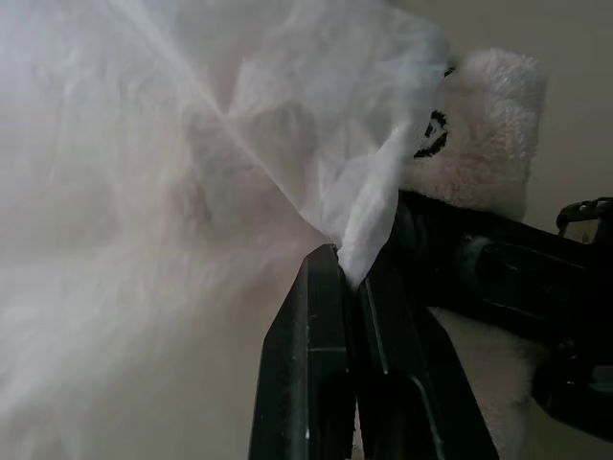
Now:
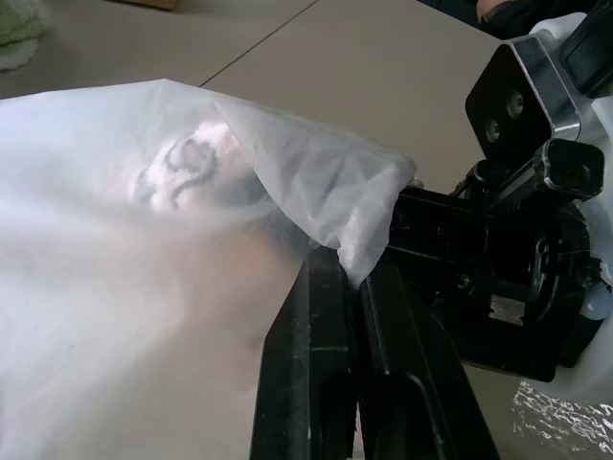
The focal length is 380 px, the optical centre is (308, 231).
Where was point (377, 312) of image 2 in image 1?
on the gripper
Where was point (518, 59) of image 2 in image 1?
out of view
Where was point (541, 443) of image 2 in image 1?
out of view
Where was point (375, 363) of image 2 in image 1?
on the gripper
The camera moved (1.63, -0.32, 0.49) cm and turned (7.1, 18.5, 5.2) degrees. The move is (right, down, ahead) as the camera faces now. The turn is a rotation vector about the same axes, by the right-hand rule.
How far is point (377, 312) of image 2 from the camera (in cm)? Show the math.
In image 1: it moves with the camera, so can't triangulate
Depth by eye ≈ 6.6 cm
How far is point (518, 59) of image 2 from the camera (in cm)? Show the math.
In image 1: out of view, so can't triangulate
Depth by eye ≈ 10.7 cm
